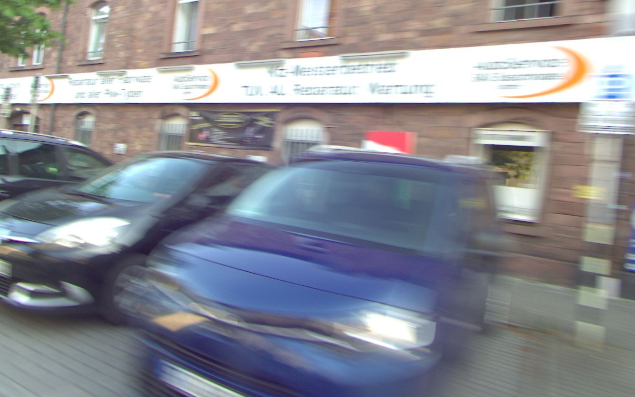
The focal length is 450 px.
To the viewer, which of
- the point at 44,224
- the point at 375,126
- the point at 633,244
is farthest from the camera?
the point at 375,126

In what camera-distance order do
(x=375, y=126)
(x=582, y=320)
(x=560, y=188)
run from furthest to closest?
1. (x=375, y=126)
2. (x=560, y=188)
3. (x=582, y=320)

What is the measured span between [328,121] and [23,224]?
7.36 m

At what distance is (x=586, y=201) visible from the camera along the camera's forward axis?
7802mm

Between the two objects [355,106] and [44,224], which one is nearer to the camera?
[44,224]

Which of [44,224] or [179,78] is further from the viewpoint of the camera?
[179,78]

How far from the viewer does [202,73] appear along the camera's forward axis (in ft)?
39.0

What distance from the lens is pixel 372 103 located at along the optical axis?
9455 mm

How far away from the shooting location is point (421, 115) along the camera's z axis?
30.0 ft

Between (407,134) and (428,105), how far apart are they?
27.2 inches

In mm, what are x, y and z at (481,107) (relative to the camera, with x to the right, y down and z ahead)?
(3031, -1625, 8611)

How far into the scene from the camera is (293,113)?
10.6 meters

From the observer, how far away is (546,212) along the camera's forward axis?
809cm

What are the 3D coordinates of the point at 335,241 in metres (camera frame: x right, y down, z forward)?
(0.11, 0.24, 2.72)

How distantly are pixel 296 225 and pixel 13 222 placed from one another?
104 inches

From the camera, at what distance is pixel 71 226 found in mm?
3554

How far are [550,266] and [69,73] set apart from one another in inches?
620

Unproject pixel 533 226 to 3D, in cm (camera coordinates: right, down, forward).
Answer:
(378, 46, 829)

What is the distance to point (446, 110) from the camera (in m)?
8.91

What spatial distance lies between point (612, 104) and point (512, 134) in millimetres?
3190

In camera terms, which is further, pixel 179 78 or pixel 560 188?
pixel 179 78

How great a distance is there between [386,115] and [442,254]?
23.6 ft

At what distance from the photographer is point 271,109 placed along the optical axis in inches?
430
